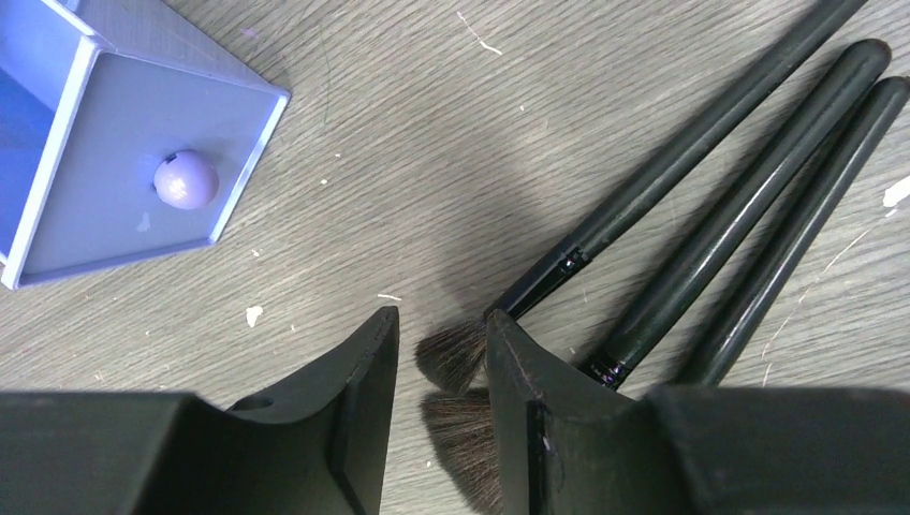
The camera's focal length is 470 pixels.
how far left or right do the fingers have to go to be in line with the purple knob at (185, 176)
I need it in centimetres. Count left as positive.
+8.0
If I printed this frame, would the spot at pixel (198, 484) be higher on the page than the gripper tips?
no
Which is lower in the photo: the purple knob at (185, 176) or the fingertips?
the fingertips
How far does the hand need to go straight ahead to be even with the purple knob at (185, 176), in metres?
0.032
